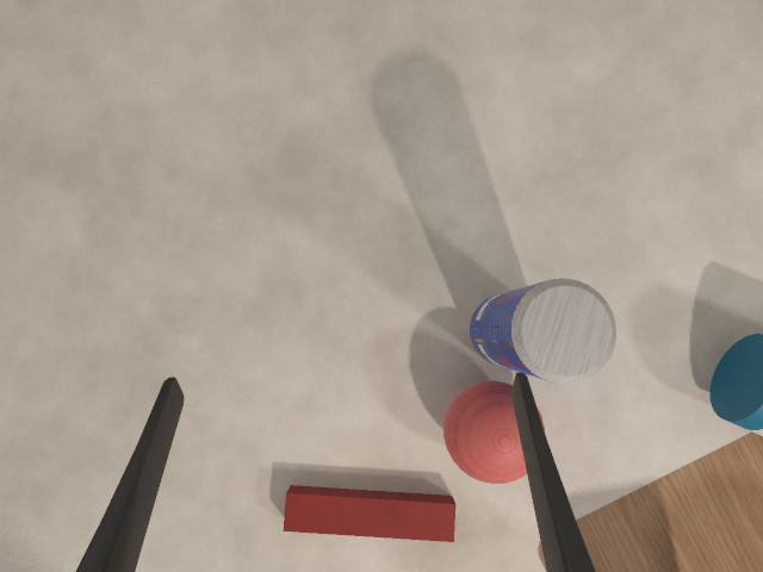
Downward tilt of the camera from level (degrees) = 86
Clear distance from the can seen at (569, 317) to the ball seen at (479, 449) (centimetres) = 1.0
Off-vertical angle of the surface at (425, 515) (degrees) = 90
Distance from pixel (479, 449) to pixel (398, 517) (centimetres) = 8.5
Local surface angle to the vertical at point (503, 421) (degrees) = 68
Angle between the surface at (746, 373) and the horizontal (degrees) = 90
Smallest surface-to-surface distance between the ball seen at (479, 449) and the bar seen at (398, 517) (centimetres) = 2.6
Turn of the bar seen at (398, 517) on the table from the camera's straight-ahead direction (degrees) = 90
